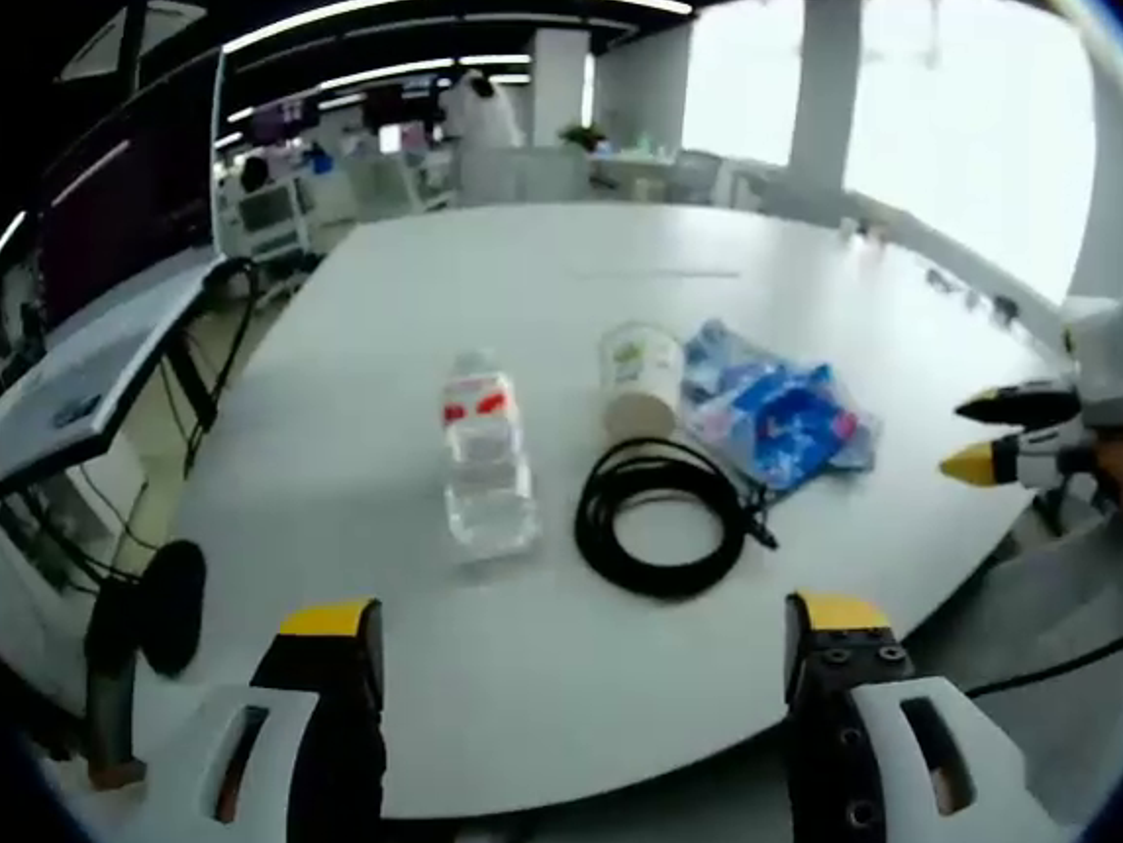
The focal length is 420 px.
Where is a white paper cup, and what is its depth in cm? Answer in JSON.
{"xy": [641, 355], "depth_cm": 29.7}
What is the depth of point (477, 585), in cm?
22.0
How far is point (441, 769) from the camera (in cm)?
13.9
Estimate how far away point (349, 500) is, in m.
0.260
